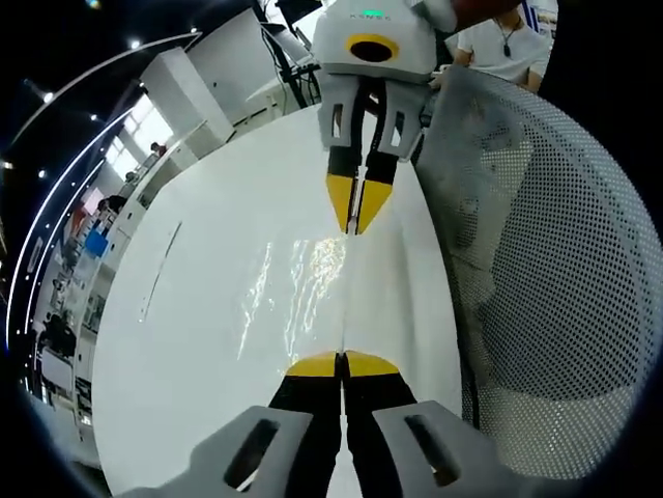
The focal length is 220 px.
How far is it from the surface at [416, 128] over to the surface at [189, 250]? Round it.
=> They're about 49 cm apart.
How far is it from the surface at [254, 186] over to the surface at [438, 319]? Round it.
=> They're about 44 cm apart.
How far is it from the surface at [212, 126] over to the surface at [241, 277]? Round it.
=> They're about 409 cm apart.
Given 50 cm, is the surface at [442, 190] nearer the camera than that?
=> yes
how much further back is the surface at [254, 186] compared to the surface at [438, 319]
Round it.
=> Something like 26 cm.
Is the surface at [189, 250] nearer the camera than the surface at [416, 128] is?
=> no
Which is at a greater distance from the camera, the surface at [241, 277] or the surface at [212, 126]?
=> The surface at [212, 126] sits farther back.
